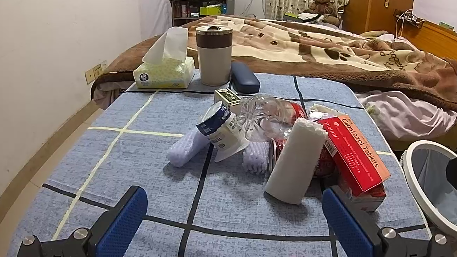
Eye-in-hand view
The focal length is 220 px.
Which is farther out, the white paper roll at column 295, row 160 or the blue checked tablecloth at column 238, row 248?
[A] the white paper roll [B] the blue checked tablecloth

[A]

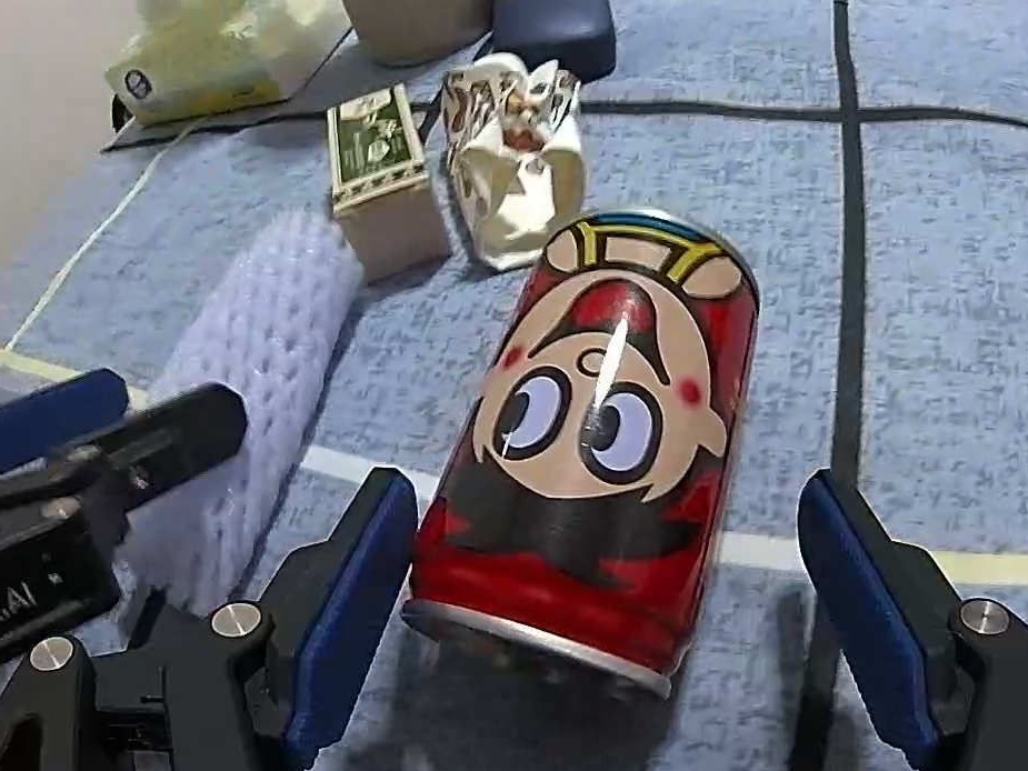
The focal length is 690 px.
Which is farther out, the red can at column 589, row 463 or the blue-clothed worktop at column 1005, row 297?
[A] the red can [B] the blue-clothed worktop

[B]

